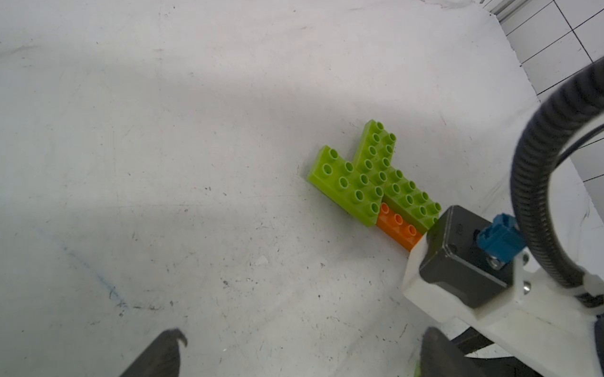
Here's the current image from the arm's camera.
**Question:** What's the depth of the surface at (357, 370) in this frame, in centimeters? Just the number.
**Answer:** 22.4

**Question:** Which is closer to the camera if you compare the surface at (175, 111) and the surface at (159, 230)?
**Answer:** surface at (159, 230)

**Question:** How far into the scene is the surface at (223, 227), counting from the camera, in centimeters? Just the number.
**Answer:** 20.3

